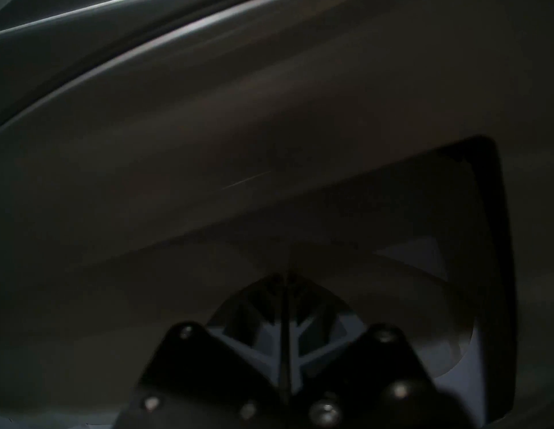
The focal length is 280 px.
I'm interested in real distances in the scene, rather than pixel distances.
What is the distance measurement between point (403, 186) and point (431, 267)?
0.029 meters

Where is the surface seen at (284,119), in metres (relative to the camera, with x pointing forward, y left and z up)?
(0.044, -0.001, 0.016)

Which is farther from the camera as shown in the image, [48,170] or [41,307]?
[41,307]

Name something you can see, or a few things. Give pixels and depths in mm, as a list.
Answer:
- pale thin toilet seat cover [391,299]: 92 mm

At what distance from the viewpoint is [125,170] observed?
4.7 centimetres

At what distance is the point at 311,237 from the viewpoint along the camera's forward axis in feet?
0.296

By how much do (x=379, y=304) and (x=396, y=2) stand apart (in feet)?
0.283

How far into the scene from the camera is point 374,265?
9.0 cm

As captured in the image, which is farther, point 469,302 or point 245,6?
point 469,302

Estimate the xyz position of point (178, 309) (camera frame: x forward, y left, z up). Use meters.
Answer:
(0.099, 0.036, -0.034)

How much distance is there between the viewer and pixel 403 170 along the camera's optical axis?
3.24 inches

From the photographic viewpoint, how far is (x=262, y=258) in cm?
9.4

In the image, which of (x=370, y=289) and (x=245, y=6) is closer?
(x=245, y=6)

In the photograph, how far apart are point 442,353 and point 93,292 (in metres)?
0.130

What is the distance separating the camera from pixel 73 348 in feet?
0.346

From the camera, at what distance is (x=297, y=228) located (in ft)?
0.295

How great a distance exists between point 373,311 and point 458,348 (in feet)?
0.115

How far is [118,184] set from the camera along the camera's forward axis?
4.8 centimetres
